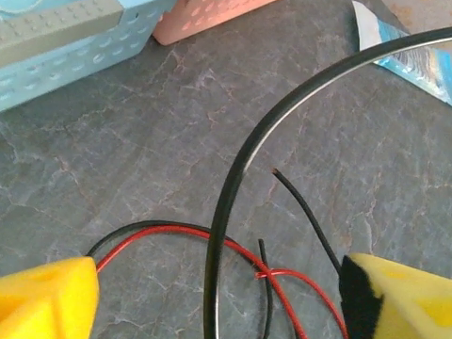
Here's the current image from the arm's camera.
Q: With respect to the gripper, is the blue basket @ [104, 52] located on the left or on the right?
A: left
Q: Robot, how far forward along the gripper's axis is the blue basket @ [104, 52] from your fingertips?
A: ~15.4 centimeters
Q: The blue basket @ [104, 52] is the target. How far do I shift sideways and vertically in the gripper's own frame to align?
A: left 6.8 centimeters and up 2.1 centimeters
